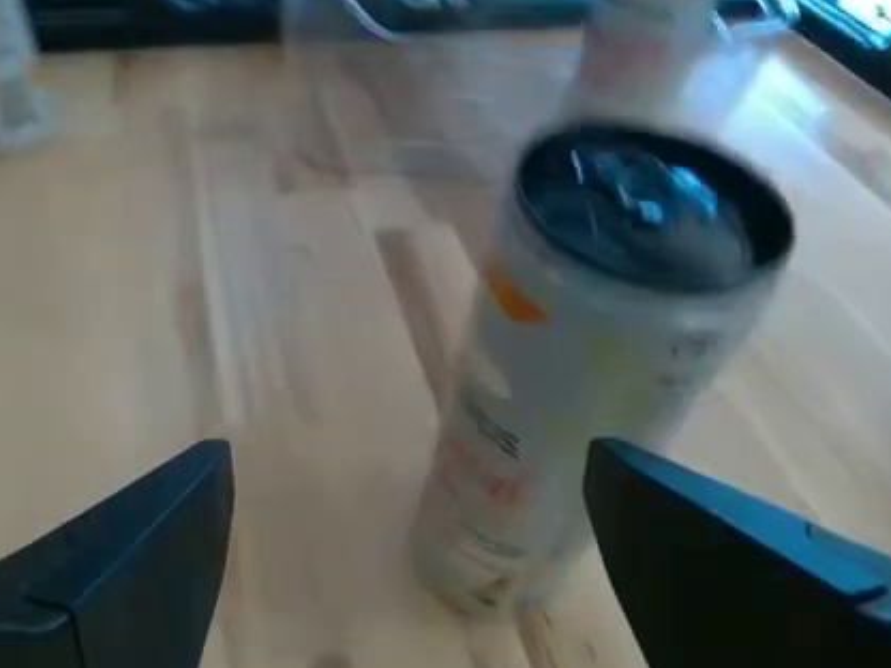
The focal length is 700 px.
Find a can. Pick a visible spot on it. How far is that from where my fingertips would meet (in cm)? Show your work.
Where the fingertips would meet: pixel (420, 464), depth ≈ 10.9 cm
Can: pixel (643, 243), depth ≈ 12.8 cm
Ahead = object depth − fingertip depth = 12.8 − 10.9 = 1.9 cm
Right of the fingertips ≈ 4.3 cm
Down from the fingertips ≈ -3.8 cm
Straight-line distance = √(ahead² + right² + down²) = √(1.9² + 4.3² + (-3.8)²) = 6.0 cm
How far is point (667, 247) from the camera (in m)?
0.128
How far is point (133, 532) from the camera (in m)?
0.073
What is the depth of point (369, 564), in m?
0.245
